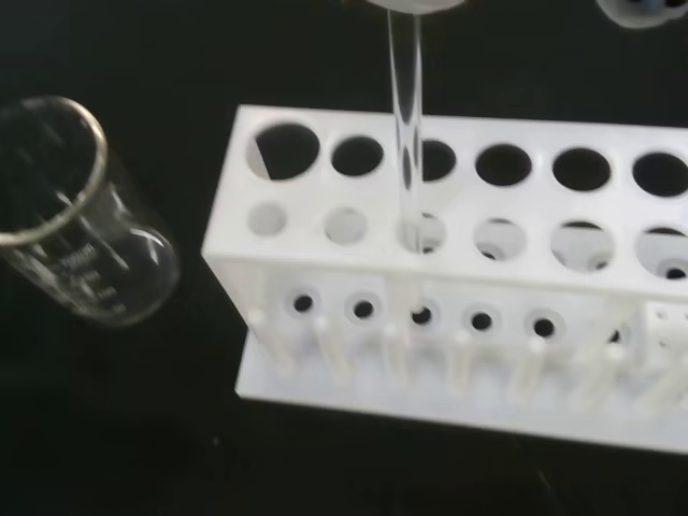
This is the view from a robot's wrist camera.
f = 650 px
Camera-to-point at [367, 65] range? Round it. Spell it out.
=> thirty-nine centimetres
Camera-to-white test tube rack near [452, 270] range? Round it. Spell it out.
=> twenty-three centimetres
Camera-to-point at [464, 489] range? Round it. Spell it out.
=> twenty-eight centimetres
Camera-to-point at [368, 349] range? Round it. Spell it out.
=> thirty-one centimetres
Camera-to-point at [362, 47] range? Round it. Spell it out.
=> forty centimetres
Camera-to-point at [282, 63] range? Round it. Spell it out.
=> forty centimetres
